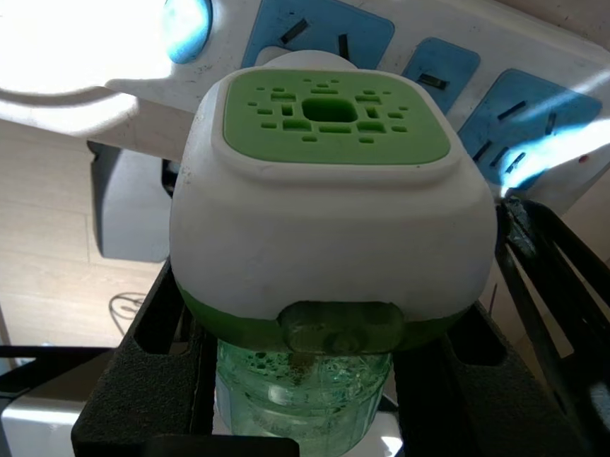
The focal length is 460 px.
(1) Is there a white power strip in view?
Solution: Yes
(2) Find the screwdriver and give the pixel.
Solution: The camera can't see the screwdriver from here.
